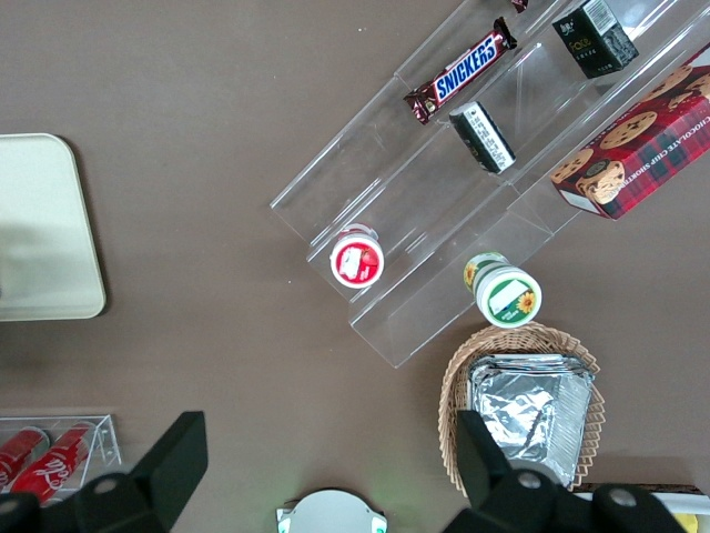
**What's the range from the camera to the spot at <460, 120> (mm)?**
420

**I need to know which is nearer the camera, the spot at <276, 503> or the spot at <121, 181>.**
spot at <121, 181>

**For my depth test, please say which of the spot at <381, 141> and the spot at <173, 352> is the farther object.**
spot at <173, 352>

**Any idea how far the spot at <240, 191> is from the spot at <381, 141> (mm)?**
198

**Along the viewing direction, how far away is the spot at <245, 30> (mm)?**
532

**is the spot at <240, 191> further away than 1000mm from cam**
No.

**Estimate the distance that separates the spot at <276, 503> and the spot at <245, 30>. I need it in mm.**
703

